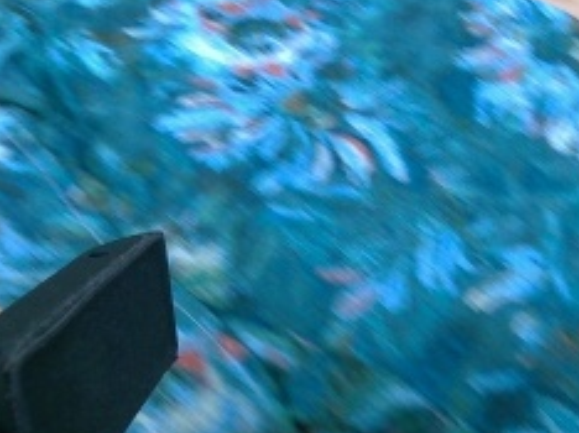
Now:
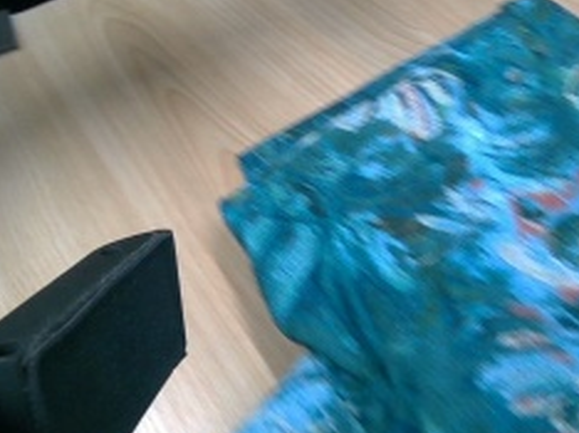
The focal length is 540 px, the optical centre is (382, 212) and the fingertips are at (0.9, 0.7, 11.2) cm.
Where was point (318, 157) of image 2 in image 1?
out of view
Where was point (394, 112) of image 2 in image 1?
out of view
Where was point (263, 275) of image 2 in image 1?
out of view
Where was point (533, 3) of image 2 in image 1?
out of view
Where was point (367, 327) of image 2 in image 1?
[68, 99]
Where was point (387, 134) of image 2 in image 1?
out of view
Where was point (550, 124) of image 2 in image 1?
out of view
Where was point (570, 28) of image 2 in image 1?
out of view
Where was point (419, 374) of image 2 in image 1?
[105, 123]
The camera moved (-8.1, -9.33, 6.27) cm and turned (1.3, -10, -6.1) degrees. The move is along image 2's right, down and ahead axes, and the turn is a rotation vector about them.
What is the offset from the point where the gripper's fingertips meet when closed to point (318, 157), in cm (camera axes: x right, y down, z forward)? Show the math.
In image 1: out of view, so can't triangulate
Depth by eye ≈ 21.9 cm
Right of the camera = (x - centre x) · depth / focal length = (318 - 382) · 21.9 / 540 = -2.6 cm
Down from the camera = (y - centre y) · depth / focal length = (157 - 212) · 21.9 / 540 = -2.2 cm
From the fingertips = (right, down, depth) - fingertips = (-2.6, -2.2, 21.9) - (0.9, 0.7, 11.2) = (-3.5, -2.9, 10.7) cm
If I closed now, would that point be between the fingertips? no
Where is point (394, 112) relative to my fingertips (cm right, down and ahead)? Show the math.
In image 1: out of view, so can't triangulate
Depth by eye ≈ 22.6 cm
Right of the camera = (x - centre x) · depth / focal length = (394 - 382) · 22.6 / 540 = 0.5 cm
Down from the camera = (y - centre y) · depth / focal length = (112 - 212) · 22.6 / 540 = -4.2 cm
From the fingertips = (right, down, depth) - fingertips = (0.5, -4.2, 22.6) - (0.9, 0.7, 11.2) = (-0.4, -4.9, 11.4) cm
If I closed now, would that point be between the fingertips? no
